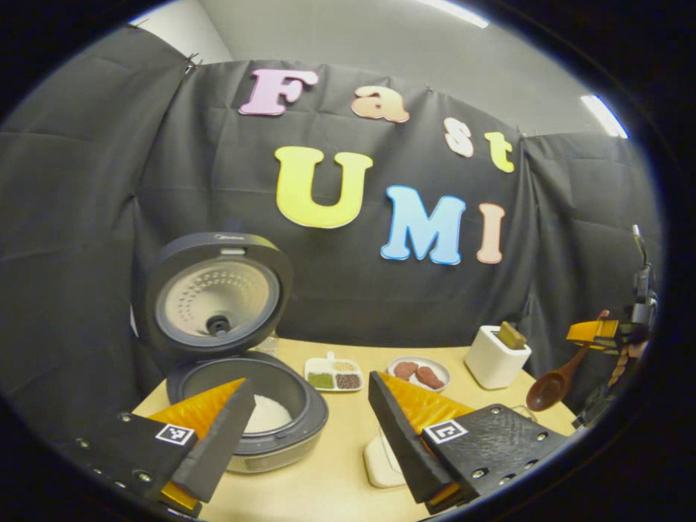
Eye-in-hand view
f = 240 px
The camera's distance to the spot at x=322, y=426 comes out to 10 inches.
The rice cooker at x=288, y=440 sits 8 inches from the camera.
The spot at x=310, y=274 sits 32 inches from the camera.
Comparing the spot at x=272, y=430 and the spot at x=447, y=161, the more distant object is the spot at x=447, y=161.
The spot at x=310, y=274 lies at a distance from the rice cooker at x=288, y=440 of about 25 inches.
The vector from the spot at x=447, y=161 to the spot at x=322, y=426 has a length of 41 inches.
